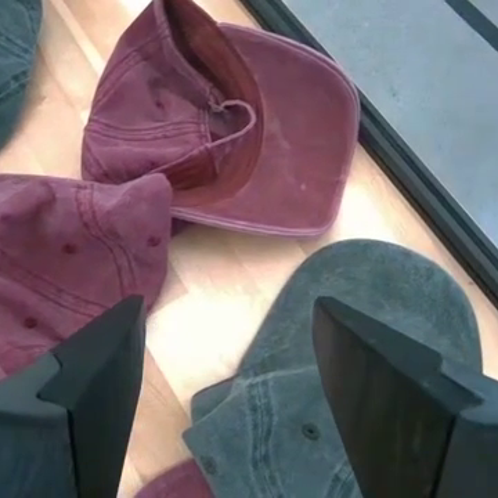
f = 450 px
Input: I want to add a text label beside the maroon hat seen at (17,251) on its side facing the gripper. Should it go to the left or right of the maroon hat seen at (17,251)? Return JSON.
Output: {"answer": "right"}
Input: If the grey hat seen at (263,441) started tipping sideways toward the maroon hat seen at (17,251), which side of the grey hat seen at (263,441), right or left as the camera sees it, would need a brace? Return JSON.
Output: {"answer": "left"}
